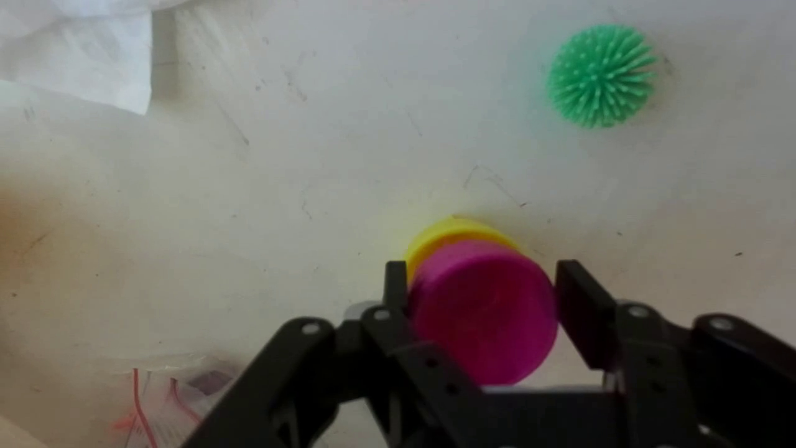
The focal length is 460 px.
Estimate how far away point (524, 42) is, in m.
0.186
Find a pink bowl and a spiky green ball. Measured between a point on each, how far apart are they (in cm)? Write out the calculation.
Pink bowl: pixel (487, 298), depth ≈ 18.1 cm
Spiky green ball: pixel (601, 76), depth ≈ 17.2 cm
Difference in the image plane ≈ 9.5 cm
Depth difference = 18.1 - 17.2 = 0.9 cm
Distance = √(difference in the image plane² + depth difference²) = √(9.5² + 0.9²) = 9.5 cm
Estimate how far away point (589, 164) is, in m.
0.212
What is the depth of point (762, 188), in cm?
22.7
